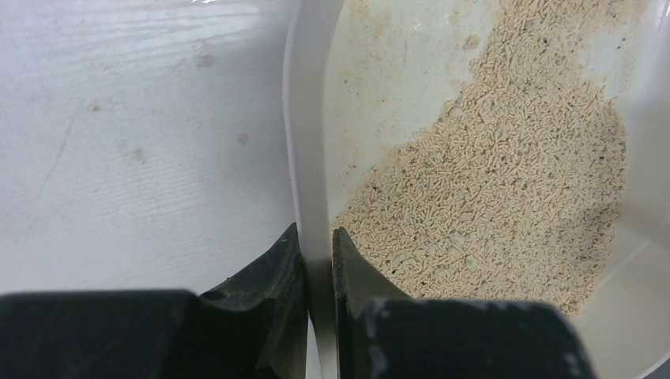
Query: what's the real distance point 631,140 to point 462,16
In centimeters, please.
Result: Approximately 17.1 cm.
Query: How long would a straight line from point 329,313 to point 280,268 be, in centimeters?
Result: Approximately 3.3 cm.
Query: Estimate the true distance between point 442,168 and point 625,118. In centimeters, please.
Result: Approximately 14.4 cm.
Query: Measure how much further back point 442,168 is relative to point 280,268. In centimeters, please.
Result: Approximately 12.9 cm.
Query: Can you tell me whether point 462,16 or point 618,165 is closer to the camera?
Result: Point 462,16.
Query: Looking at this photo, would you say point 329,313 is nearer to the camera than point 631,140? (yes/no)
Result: Yes.
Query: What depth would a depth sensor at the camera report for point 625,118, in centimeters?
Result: Approximately 24.2 cm.
